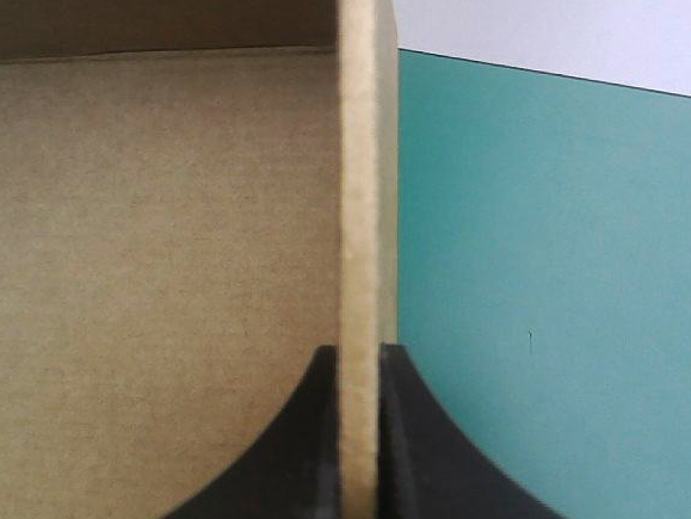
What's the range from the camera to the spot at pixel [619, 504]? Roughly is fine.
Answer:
Approx. 35cm.
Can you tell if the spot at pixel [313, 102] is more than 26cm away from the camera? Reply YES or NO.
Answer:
NO.
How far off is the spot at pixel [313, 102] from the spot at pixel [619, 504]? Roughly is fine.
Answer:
Approx. 31cm.
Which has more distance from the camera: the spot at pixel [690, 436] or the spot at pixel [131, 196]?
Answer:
The spot at pixel [690, 436].
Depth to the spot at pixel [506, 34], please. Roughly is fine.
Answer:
Approx. 51cm.
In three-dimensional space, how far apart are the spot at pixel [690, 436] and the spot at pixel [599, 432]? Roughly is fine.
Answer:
Approx. 5cm.
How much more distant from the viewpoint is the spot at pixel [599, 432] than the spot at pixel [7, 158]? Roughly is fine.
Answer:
Approx. 19cm.
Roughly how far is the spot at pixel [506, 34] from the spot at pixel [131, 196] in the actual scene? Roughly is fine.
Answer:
Approx. 43cm.
